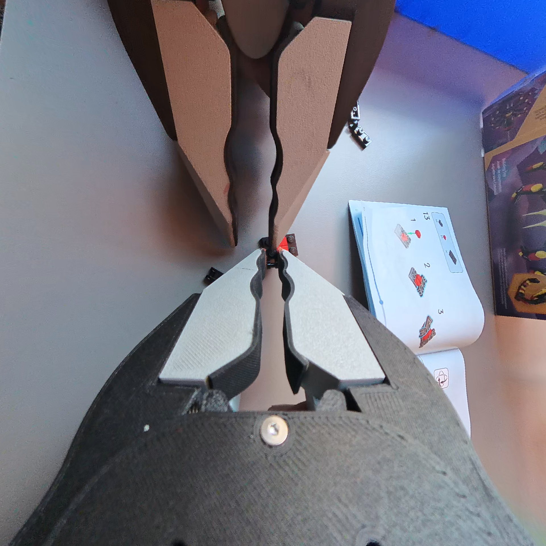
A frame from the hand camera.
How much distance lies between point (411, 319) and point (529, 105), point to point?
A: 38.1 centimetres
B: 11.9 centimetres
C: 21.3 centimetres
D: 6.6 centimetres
C
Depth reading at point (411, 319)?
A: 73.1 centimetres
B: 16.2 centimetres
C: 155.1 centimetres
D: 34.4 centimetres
B
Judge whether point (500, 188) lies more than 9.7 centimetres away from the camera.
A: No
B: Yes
B
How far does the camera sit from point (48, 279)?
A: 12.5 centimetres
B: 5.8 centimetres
A
